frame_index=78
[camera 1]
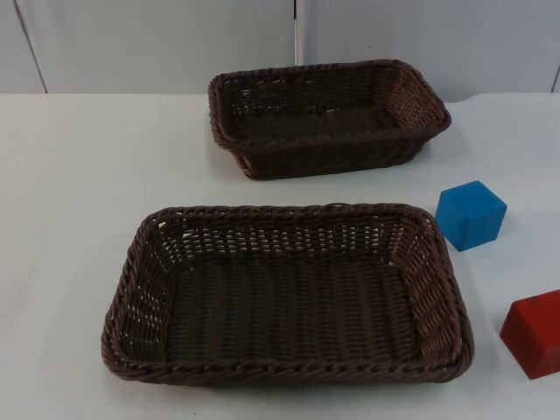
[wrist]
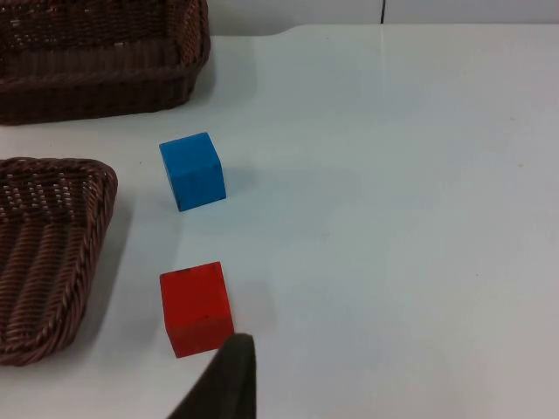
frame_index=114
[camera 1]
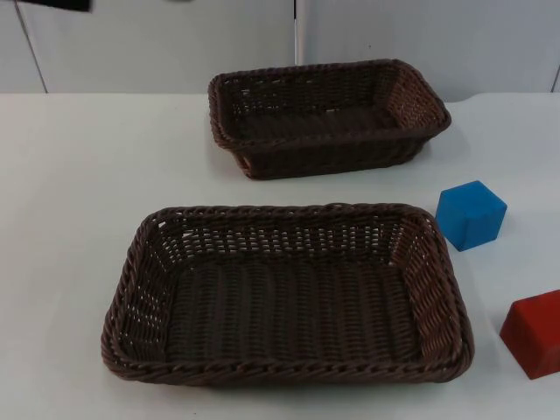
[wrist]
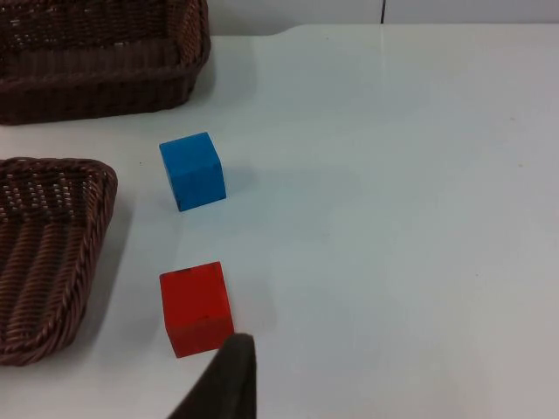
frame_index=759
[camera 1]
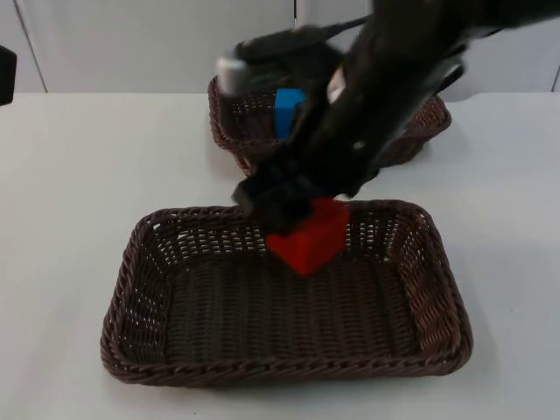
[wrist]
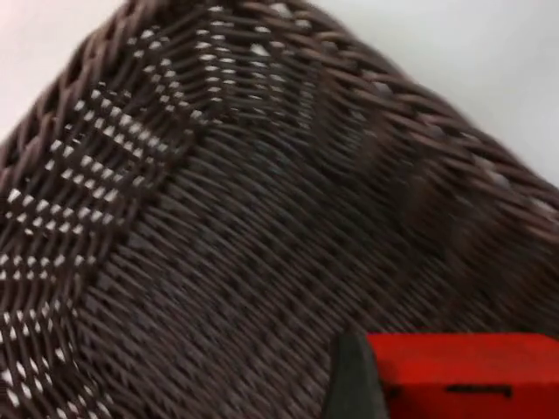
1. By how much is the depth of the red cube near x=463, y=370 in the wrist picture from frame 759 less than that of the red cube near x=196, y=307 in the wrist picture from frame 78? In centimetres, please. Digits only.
28.7
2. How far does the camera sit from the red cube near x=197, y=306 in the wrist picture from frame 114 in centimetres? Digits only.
39.0
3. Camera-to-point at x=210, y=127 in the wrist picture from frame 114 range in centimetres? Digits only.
59.7
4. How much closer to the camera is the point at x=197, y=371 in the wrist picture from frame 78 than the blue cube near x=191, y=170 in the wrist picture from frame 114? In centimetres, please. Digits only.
7.0
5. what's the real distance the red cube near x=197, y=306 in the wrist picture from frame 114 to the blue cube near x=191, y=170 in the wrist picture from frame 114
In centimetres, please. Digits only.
14.3
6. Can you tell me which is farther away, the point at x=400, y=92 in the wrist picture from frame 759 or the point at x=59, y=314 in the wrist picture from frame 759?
point at x=59, y=314 in the wrist picture from frame 759
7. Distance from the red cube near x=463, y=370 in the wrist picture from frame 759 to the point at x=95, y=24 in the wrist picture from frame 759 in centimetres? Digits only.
22.6
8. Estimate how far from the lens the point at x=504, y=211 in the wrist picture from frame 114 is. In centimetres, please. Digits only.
50.1
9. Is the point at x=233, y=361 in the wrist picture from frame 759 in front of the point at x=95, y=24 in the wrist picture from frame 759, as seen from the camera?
Yes.
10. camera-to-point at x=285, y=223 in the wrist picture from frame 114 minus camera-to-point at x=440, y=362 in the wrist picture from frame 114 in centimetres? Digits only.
9.5
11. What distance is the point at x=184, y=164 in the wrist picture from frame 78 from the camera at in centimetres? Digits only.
48.5
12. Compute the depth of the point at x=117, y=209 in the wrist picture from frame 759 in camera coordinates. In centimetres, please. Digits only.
21.6
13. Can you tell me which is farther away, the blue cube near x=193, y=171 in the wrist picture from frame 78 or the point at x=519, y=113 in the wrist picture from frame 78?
point at x=519, y=113 in the wrist picture from frame 78
